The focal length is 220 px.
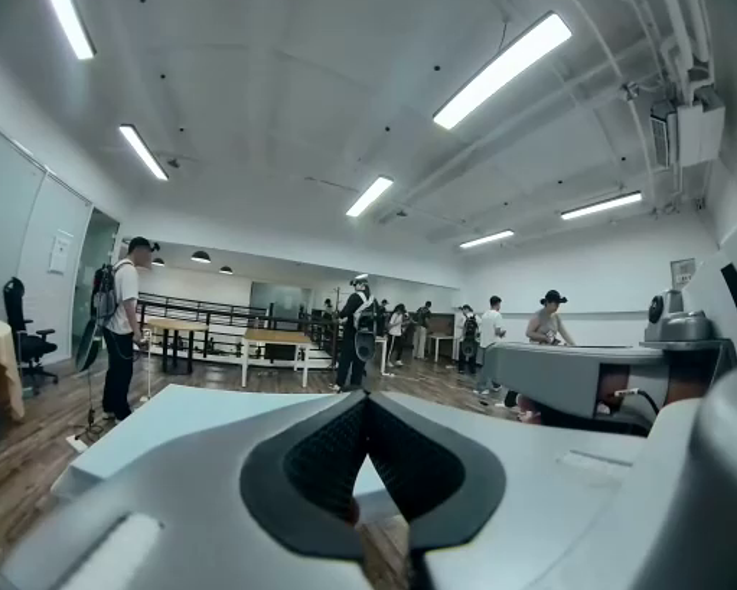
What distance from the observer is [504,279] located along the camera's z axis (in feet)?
15.906

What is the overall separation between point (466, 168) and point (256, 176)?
3.717 meters

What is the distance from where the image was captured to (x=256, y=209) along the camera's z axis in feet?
12.532

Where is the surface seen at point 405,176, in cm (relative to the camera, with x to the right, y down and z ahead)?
(64.8, -203.1, 341.0)

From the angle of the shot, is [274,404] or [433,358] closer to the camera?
[274,404]

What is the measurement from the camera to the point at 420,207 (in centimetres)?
410.6

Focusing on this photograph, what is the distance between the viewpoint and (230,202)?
3595mm

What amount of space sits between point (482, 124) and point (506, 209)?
207.5cm

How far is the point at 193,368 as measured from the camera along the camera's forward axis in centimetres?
290.1

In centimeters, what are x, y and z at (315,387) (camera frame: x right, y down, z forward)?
(-82.0, 143.4, 318.0)

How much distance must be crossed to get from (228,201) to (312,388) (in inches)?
148.66

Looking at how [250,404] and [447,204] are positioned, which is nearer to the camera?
[250,404]

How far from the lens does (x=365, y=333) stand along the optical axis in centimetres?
299.8

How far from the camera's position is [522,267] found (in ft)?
14.583

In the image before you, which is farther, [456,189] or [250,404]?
[456,189]

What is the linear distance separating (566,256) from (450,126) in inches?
162.09

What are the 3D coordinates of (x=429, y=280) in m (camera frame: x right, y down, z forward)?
(1.572, -0.371, 5.513)

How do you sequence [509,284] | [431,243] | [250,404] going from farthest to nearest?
[431,243]
[509,284]
[250,404]

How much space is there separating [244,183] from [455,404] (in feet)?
17.742

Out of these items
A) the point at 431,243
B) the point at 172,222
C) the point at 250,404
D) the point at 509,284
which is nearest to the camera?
the point at 250,404

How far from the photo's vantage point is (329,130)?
8.303 feet

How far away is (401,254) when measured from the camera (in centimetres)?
519.6

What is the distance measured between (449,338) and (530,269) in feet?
9.284
